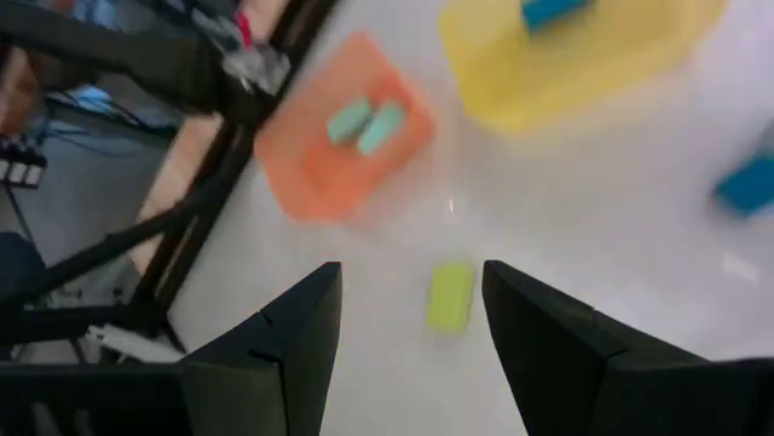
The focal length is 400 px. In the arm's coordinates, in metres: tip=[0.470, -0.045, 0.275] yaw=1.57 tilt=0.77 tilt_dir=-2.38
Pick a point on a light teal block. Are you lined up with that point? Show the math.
Light teal block: at (385, 125)
Going straight down, the gripper lands at: (578, 284)
Gap right in the picture ≈ -0.167 m
Gap up in the picture ≈ 0.165 m
Picture right, in the arm's axes = (cos(yaw), sin(yaw)) = (cos(1.57), sin(1.57)) = (0.001, 1.000)
Picture up, in the arm's axes = (-sin(yaw), cos(yaw)) = (-1.000, 0.001)
Move = gap right × picture right + gap up × picture up = -0.167 × (0.001, 1.000) + 0.165 × (-1.000, 0.001) = (-0.165, -0.167) m
Target = tip + move = (0.470, -0.045) + (-0.165, -0.167) = (0.305, -0.212) m
Distance to move = √((-0.165)² + (-0.167)²) = 0.235 m
Lined up (within 0.02 m)? 0.235 ≥ 0.02, so no
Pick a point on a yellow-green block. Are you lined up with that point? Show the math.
Yellow-green block: at (452, 279)
Going straight down, the gripper lands at: (578, 284)
Gap right in the picture ≈ -0.101 m
Gap up in the picture ≈ 0.005 m
Picture right, in the arm's axes = (cos(yaw), sin(yaw)) = (cos(1.57), sin(1.57)) = (0.001, 1.000)
Picture up, in the arm's axes = (-sin(yaw), cos(yaw)) = (-1.000, 0.001)
Move = gap right × picture right + gap up × picture up = -0.101 × (0.001, 1.000) + 0.005 × (-1.000, 0.001) = (-0.005, -0.101) m
Target = tip + move = (0.470, -0.045) + (-0.005, -0.101) = (0.465, -0.146) m
Distance to move = √((-0.005)² + (-0.101)²) = 0.101 m
Lined up (within 0.02 m)? 0.101 ≥ 0.02, so no
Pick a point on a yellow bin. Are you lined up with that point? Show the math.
Yellow bin: at (530, 74)
Going straight down, the gripper lands at: (578, 284)
Gap right in the picture ≈ -0.026 m
Gap up in the picture ≈ 0.198 m
Picture right, in the arm's axes = (cos(yaw), sin(yaw)) = (cos(1.57), sin(1.57)) = (0.001, 1.000)
Picture up, in the arm's axes = (-sin(yaw), cos(yaw)) = (-1.000, 0.001)
Move = gap right × picture right + gap up × picture up = -0.026 × (0.001, 1.000) + 0.198 × (-1.000, 0.001) = (-0.198, -0.026) m
Target = tip + move = (0.470, -0.045) + (-0.198, -0.026) = (0.272, -0.071) m
Distance to move = √((-0.198)² + (-0.026)²) = 0.200 m
Lined up (within 0.02 m)? 0.200 ≥ 0.02, so no
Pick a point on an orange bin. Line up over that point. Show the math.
Orange bin: at (323, 176)
Going straight down, the gripper lands at: (578, 284)
Gap right in the picture ≈ -0.276 m
Gap up in the picture ≈ 0.132 m
Picture right, in the arm's axes = (cos(yaw), sin(yaw)) = (cos(1.57), sin(1.57)) = (0.001, 1.000)
Picture up, in the arm's axes = (-sin(yaw), cos(yaw)) = (-1.000, 0.001)
Move = gap right × picture right + gap up × picture up = -0.276 × (0.001, 1.000) + 0.132 × (-1.000, 0.001) = (-0.132, -0.276) m
Target = tip + move = (0.470, -0.045) + (-0.132, -0.276) = (0.338, -0.321) m
Distance to move = √((-0.132)² + (-0.276)²) = 0.306 m
Lined up before the move (within 0.02 m)? 0.306 ≥ 0.02, so no
